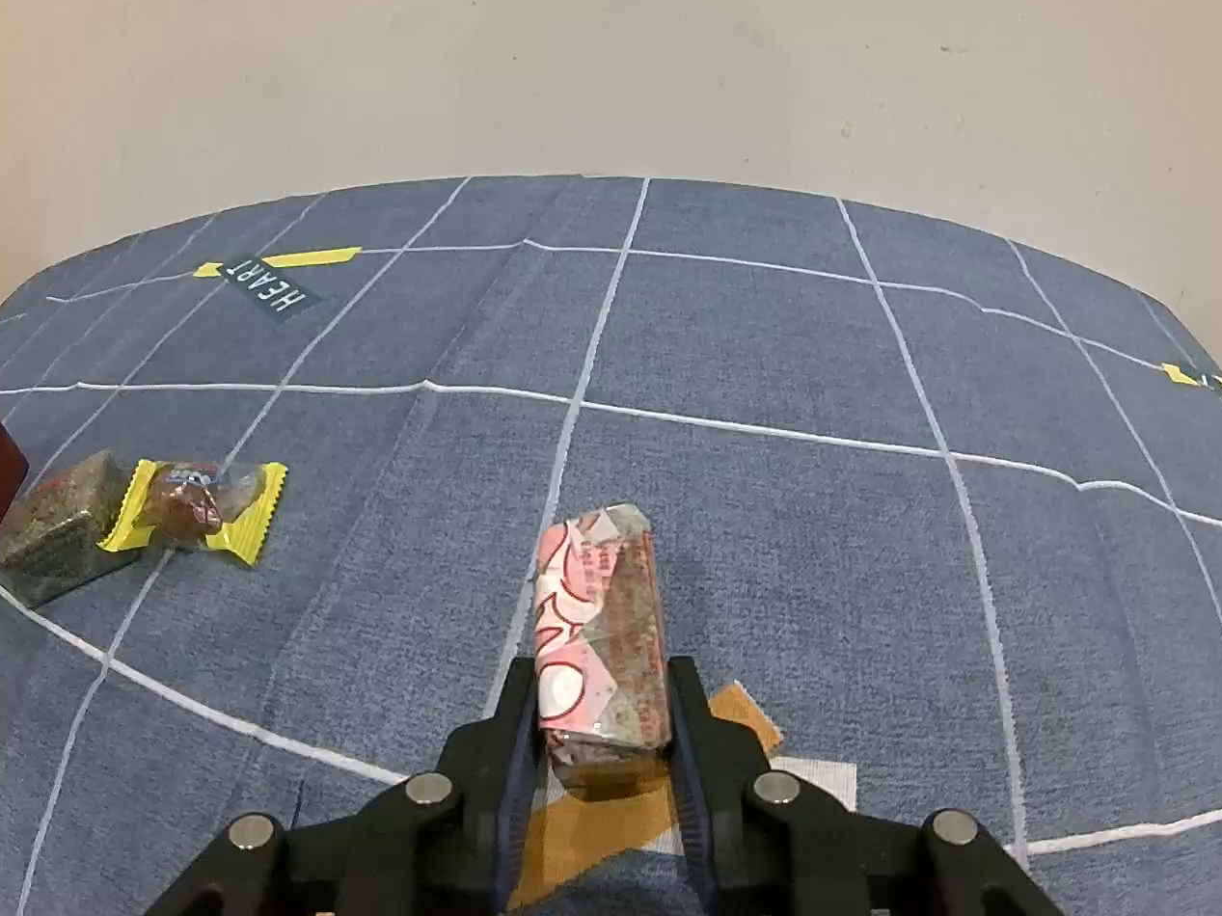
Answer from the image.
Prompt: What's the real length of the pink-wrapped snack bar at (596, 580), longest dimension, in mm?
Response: It comes to about 56 millimeters.

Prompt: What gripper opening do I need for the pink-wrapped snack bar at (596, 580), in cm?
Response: My estimate is 2.3 centimeters.

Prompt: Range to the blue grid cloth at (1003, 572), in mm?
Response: The depth is 142 millimeters.

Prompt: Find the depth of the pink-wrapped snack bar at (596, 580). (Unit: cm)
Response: Maybe 11.2 centimeters.

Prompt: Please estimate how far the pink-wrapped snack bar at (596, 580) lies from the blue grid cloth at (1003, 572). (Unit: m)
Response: Straight line: 0.121 meters.

